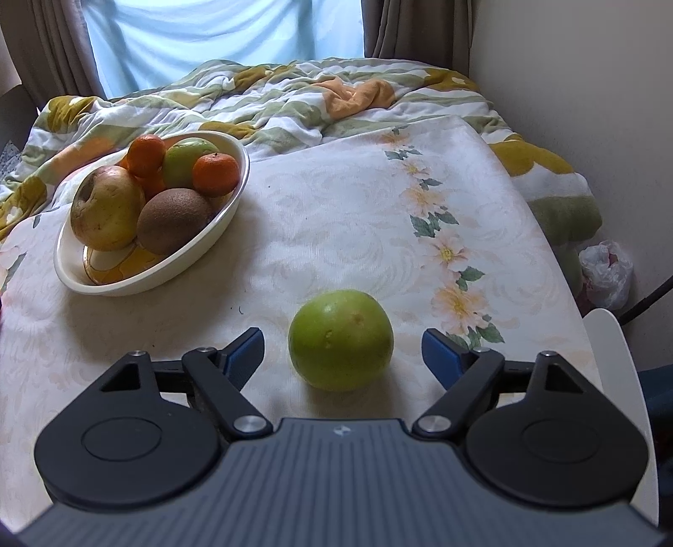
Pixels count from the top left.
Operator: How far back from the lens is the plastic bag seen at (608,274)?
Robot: 0.471 m
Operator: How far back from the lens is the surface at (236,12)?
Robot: 0.982 m
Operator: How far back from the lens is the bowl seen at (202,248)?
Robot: 0.192 m
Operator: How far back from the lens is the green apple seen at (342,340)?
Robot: 0.127 m
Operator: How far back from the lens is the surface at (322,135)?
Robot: 0.670 m
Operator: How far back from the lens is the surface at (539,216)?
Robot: 0.384 m
